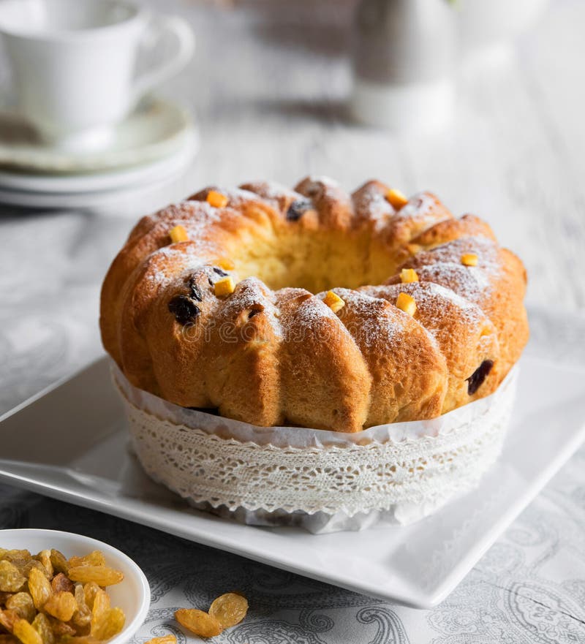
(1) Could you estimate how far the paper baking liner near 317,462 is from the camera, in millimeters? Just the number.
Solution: 569
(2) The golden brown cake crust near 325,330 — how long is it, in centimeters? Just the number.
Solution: 17.0
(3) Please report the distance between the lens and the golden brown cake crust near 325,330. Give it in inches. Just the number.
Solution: 22.2
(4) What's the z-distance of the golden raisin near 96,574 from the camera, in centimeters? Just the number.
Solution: 53.5
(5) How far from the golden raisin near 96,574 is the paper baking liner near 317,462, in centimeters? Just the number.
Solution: 9.6
